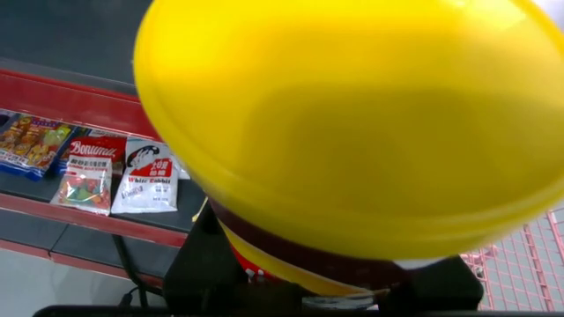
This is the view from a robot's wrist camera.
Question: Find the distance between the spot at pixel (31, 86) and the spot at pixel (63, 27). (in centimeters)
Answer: about 8 centimeters

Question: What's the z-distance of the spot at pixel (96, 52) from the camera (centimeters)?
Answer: about 27 centimeters

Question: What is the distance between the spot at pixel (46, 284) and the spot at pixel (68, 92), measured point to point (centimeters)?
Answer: about 104 centimeters

